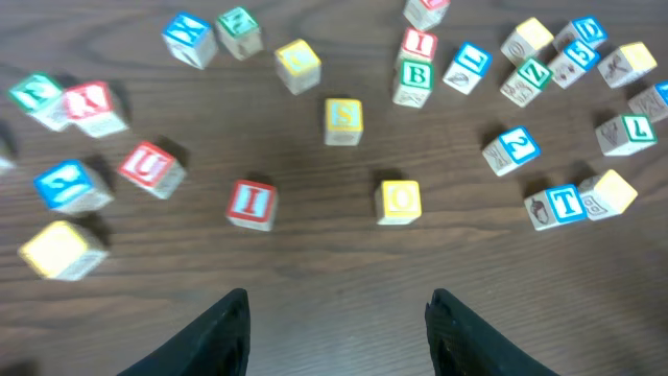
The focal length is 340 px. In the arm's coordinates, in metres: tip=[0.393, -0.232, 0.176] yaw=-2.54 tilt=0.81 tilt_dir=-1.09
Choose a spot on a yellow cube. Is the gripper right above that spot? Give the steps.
Yellow cube: at (64, 254)
Going straight down, the gripper lands at: (304, 309)
Gap right in the image: about -0.167 m
Gap up in the image: about 0.034 m
Image right, in the arm's axes = (cos(yaw), sin(yaw)) = (cos(-2.54), sin(-2.54)) = (-0.824, -0.566)
Image up, in the arm's axes = (-sin(yaw), cos(yaw)) = (0.566, -0.824)
Move = gap right * image right + gap up * image up = -0.167 * (-0.824, -0.566) + 0.034 * (0.566, -0.824) = (0.157, 0.067) m
Target = tip + move = (0.393, -0.232) + (0.157, 0.067) = (0.550, -0.165) m
Distance to move = sqrt(0.157^2 + 0.067^2) = 0.171 m
Lined up (within 0.02 m)? 0.171 >= 0.02, so no
